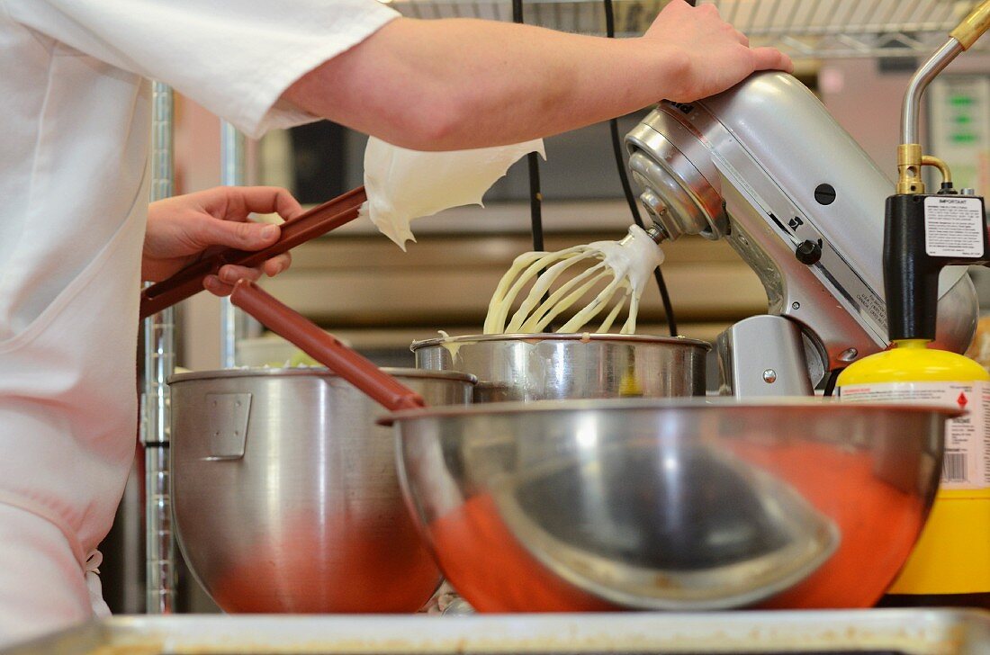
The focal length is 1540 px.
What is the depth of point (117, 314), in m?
1.12
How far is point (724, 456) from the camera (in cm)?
85.3
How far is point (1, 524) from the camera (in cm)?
103.5
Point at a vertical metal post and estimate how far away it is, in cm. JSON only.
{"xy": [157, 390], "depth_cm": 148.8}
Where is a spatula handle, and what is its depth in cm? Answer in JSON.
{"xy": [254, 257], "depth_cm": 127.4}
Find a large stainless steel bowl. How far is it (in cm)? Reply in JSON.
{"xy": [672, 502], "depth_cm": 85.3}
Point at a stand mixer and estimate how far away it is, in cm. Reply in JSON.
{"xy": [783, 227], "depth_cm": 124.8}
